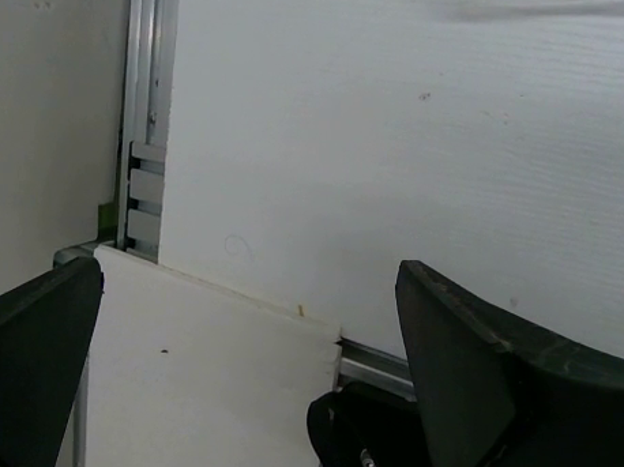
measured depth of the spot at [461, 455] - 0.10 metres
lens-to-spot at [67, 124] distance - 0.37 metres
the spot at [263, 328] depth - 0.32 metres
